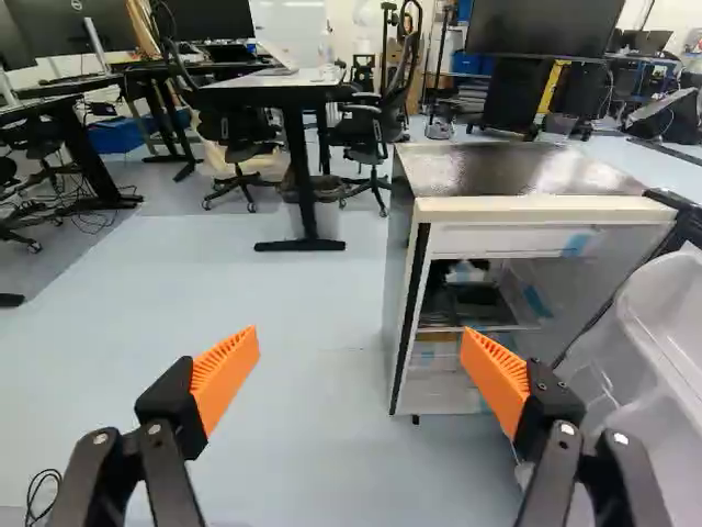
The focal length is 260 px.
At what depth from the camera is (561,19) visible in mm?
2660

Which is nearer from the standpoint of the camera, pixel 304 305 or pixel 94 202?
pixel 304 305

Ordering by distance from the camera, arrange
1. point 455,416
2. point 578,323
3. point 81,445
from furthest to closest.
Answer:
point 455,416
point 578,323
point 81,445

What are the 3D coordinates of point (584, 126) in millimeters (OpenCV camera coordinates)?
(3122, -2095, 3597)

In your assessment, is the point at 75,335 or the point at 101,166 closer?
the point at 75,335

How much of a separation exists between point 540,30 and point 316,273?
3806 mm

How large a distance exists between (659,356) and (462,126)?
15.345 feet

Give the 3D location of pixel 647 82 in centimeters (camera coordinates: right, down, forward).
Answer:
(458.5, -310.0, 395.0)

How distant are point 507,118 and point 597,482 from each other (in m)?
4.65

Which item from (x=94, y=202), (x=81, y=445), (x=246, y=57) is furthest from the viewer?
(x=94, y=202)

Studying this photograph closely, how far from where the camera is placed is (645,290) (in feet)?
1.39

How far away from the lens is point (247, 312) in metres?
1.30

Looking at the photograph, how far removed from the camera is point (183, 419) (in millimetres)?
108

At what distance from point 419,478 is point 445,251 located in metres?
0.73

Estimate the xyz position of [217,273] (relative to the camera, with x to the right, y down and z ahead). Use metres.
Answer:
(-0.847, -0.009, 1.528)

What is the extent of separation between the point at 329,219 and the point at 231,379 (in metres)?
1.50

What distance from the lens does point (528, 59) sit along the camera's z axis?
3.19 meters

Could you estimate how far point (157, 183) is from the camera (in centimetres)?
264.4

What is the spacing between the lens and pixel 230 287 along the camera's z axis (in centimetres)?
144.1

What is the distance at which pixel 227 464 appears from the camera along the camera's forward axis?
2.711ft

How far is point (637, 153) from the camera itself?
3242 mm

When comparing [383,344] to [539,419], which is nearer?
[539,419]

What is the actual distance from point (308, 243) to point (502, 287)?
3.647ft
